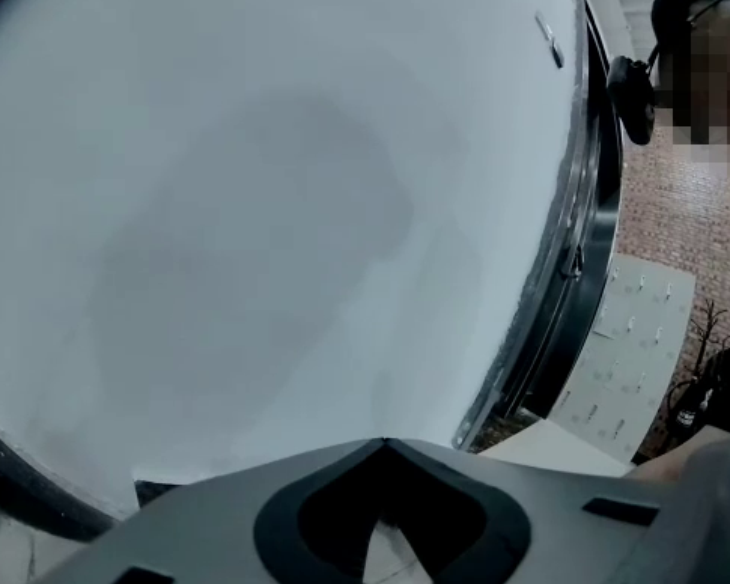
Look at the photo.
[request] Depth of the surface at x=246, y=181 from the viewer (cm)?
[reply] Approximately 16.9cm
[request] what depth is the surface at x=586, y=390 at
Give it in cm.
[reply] Approximately 136.5cm
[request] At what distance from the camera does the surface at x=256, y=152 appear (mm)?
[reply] Approximately 167mm
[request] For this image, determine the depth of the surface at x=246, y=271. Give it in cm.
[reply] Approximately 18.6cm
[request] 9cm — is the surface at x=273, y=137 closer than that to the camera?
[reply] No
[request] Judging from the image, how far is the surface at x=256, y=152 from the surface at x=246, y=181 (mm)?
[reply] Approximately 25mm
